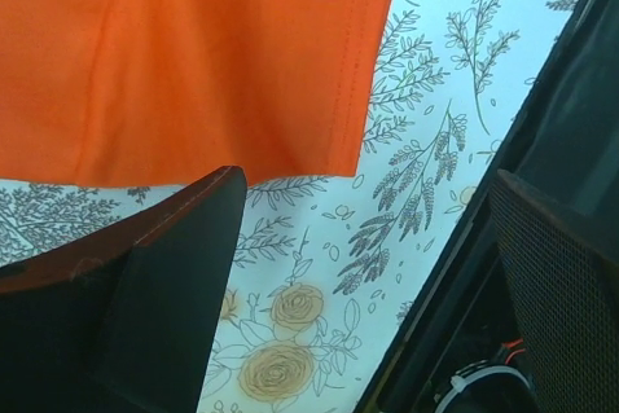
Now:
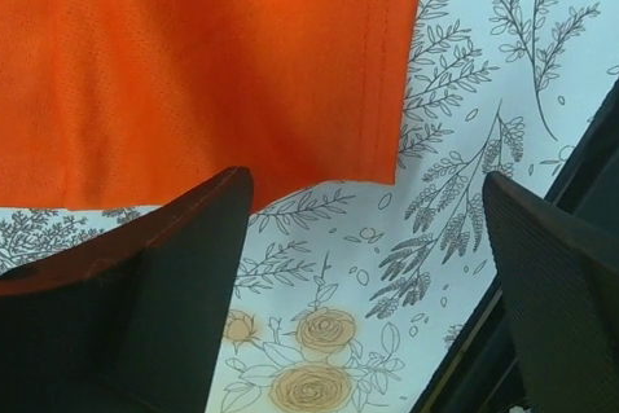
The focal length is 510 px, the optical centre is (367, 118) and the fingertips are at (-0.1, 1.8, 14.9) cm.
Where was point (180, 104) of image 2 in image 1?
[198, 93]
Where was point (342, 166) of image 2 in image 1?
[316, 160]
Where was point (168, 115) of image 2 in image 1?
[186, 102]
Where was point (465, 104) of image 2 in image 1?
[424, 100]
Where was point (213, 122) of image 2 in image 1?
[224, 108]
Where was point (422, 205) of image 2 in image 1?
[387, 186]
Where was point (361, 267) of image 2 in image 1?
[334, 243]
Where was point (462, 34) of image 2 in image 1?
[425, 45]
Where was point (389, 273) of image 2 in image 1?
[356, 249]
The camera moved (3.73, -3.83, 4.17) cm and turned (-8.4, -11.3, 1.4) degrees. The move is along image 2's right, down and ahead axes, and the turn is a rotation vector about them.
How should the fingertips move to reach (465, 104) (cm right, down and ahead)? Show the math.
In image 1: (424, 100)
Lens distortion: small
Corrected for the turn = (424, 100) rotated by (8.4, 11.3, -1.4) degrees = (530, 19)
Shift in y = 19 - 104 = -85 px
Pixels from centre = 19 - 118 = -99 px
Depth = (focal length * move down - pixels from centre * move ahead) / shift = (510 * (-3.83) - (-99) * 4.17) / (-85) = (-1953.3 - (-412.83)) / (-85) = -1540.47 / (-85) = 18.1 cm
Right of the camera = (x - centre x) * depth / focal length = (465 - 367) * 18.1 / 510 = 3.5 cm
Down from the camera = (y - centre y) * depth / focal length = (104 - 118) * 18.1 / 510 = -0.5 cm
From the fingertips = (right, down, depth) - fingertips = (3.5, -0.5, 18.1) - (-0.1, 1.8, 14.9) = (3.6, -2.3, 3.2) cm
Would closing now pinch that exact spot? no
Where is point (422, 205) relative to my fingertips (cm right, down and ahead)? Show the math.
In image 1: (387, 186)
Lens distortion: small
Corrected for the turn = (387, 186) rotated by (8.4, 11.3, -1.4) degrees = (490, 110)
Shift in y = 110 - 205 = -95 px
Pixels from centre = 110 - 118 = -8 px
Depth = (focal length * move down - pixels from centre * move ahead) / shift = (510 * (-3.83) - (-8) * 4.17) / (-95) = (-1953.3 - (-33.36)) / (-95) = -1919.94 / (-95) = 20.2 cm
Right of the camera = (x - centre x) * depth / focal length = (422 - 367) * 20.2 / 510 = 2.2 cm
Down from the camera = (y - centre y) * depth / focal length = (205 - 118) * 20.2 / 510 = 3.4 cm
From the fingertips = (right, down, depth) - fingertips = (2.2, 3.4, 20.2) - (-0.1, 1.8, 14.9) = (2.3, 1.6, 5.3) cm
Would closing now pinch that exact spot? no
